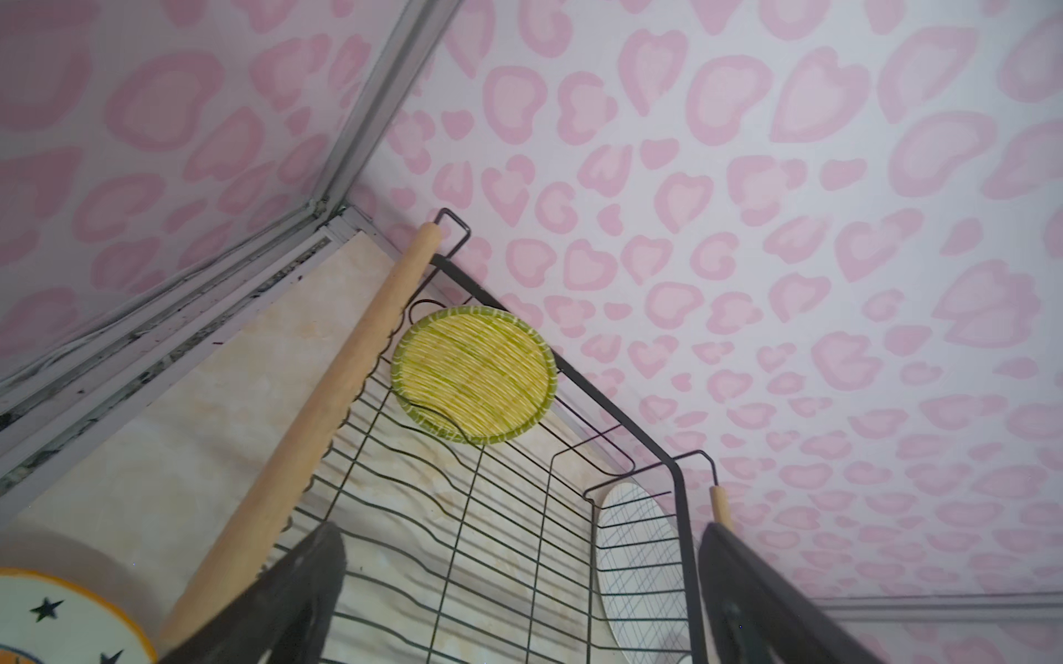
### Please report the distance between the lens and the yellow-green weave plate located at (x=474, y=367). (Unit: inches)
Close to 16.0 inches.

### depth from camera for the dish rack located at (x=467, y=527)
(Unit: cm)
The dish rack located at (x=467, y=527) sits about 42.3 centimetres away.

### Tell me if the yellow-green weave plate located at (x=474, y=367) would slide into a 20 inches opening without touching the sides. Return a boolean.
True

